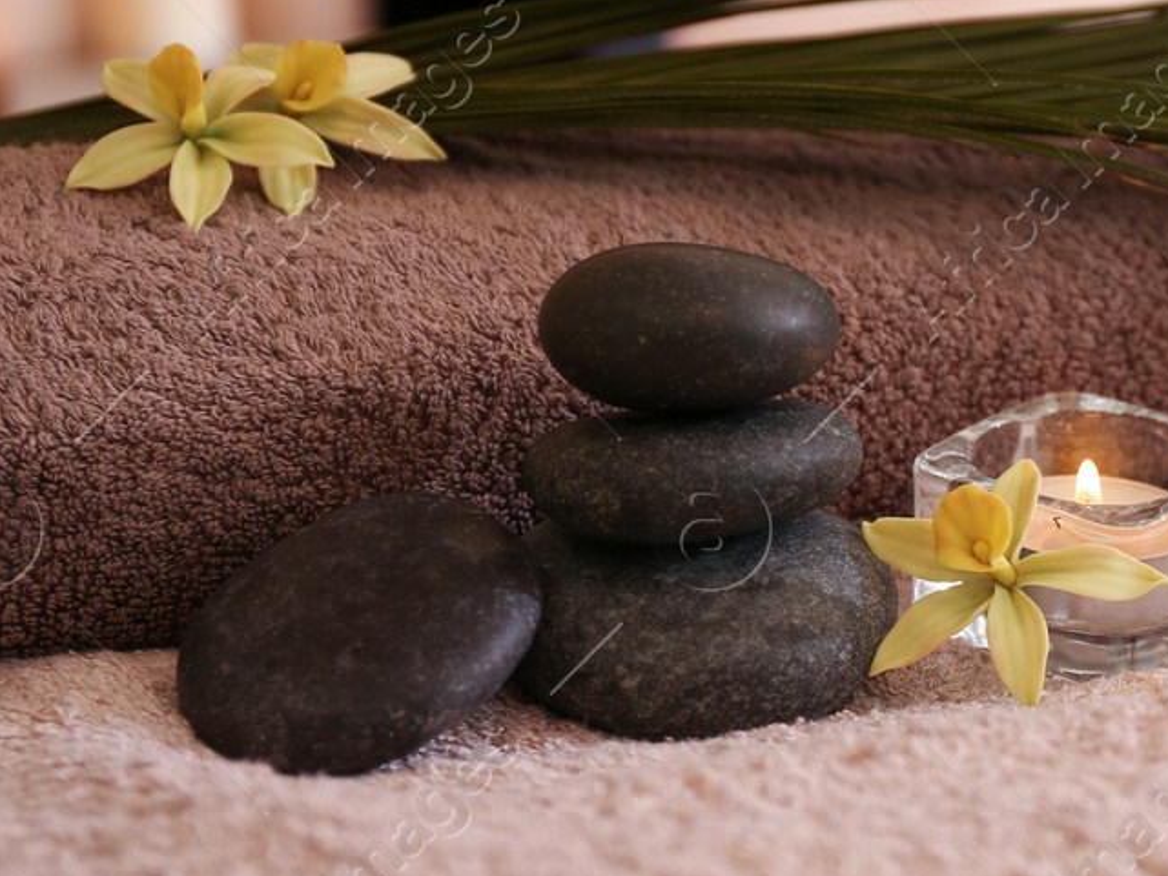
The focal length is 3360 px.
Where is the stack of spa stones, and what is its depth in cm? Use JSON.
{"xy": [695, 505], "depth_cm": 57.0}
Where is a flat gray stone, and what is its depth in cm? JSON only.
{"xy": [706, 629], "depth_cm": 57.5}
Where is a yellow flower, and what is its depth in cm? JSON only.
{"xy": [992, 578], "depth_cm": 57.0}
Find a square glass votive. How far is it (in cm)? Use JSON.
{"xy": [1128, 512], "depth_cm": 58.9}
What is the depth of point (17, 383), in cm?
57.8
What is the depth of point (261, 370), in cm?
59.4
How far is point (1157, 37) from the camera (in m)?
0.705
